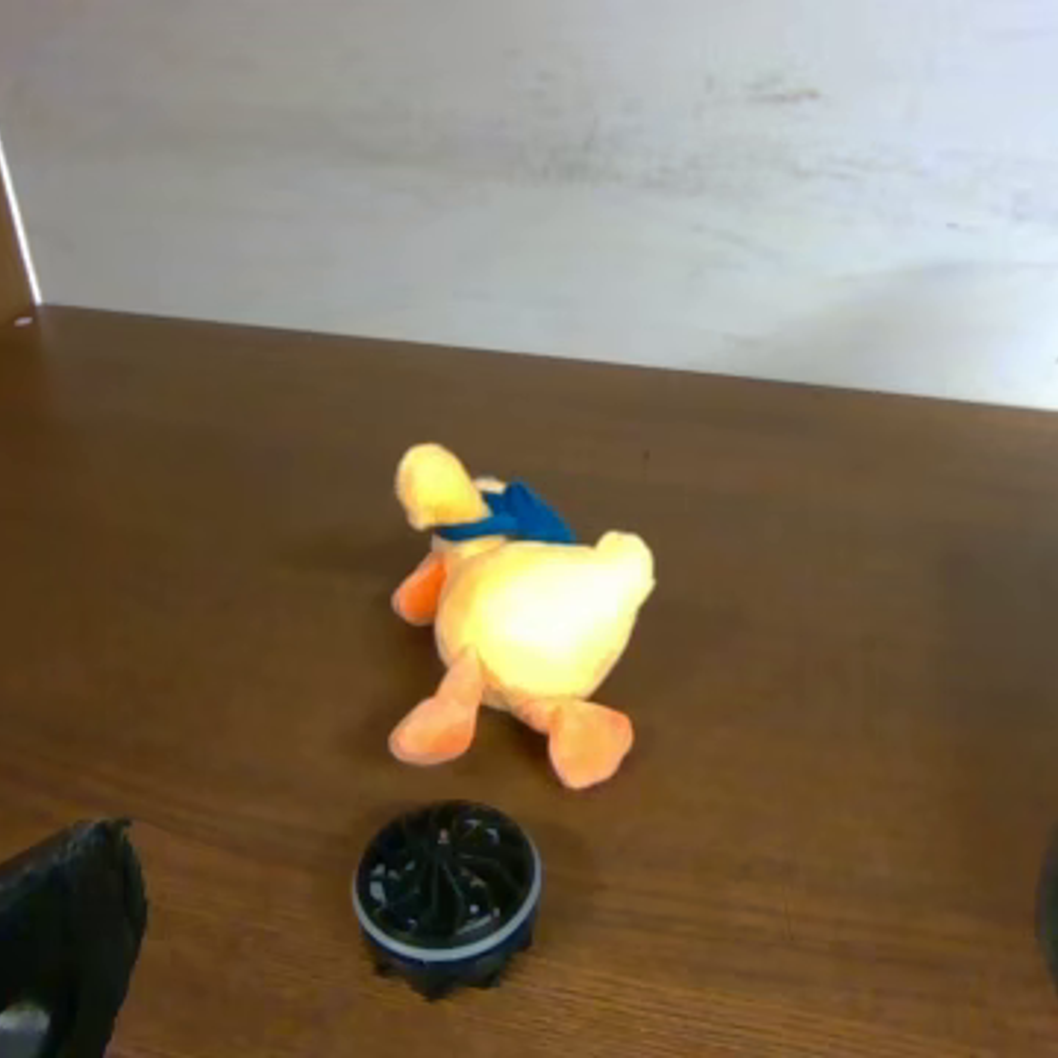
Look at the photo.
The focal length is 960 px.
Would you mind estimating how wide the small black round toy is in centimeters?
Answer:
It measures about 4.9 centimetres.
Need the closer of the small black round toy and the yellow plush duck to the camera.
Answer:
Going with the small black round toy.
